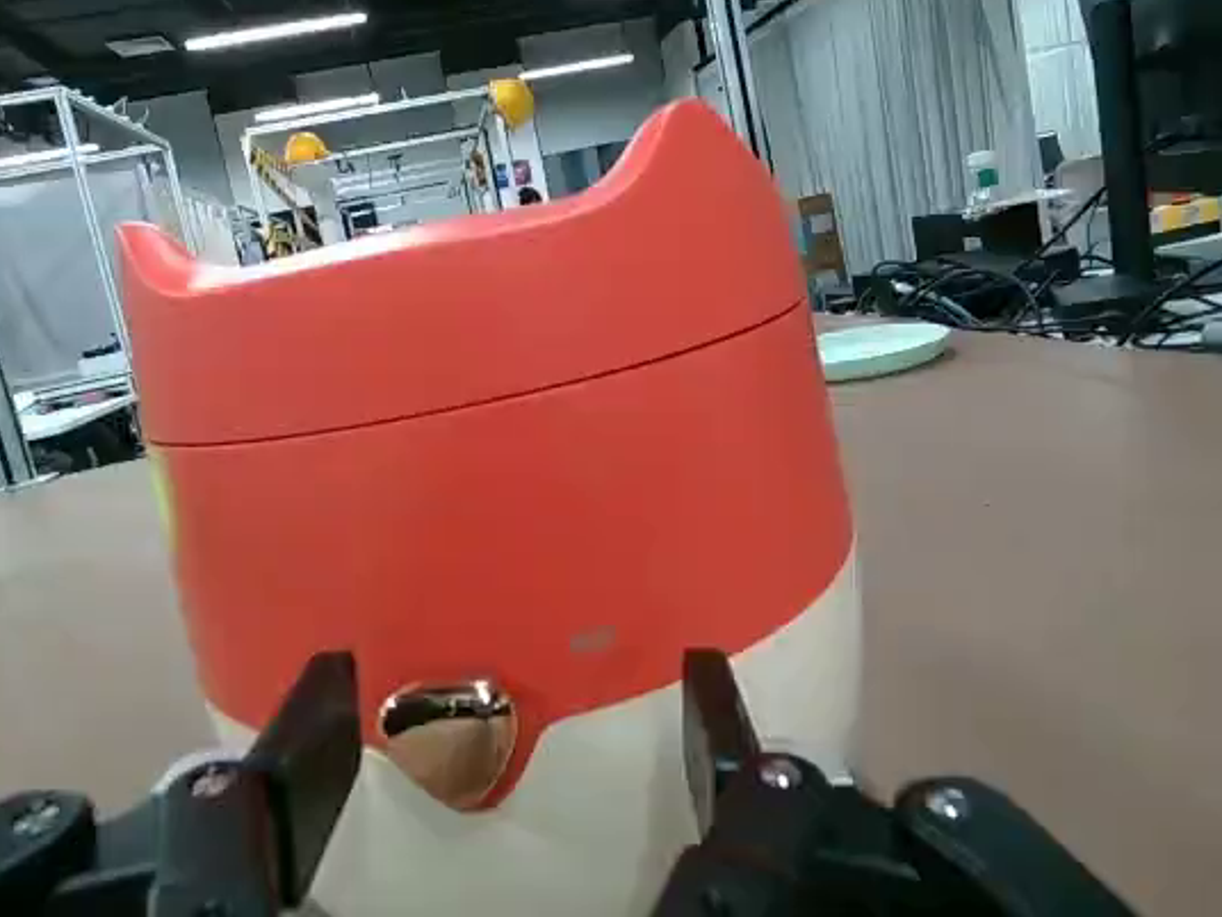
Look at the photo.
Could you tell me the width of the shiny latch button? 2.5cm
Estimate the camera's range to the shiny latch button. 16.1cm
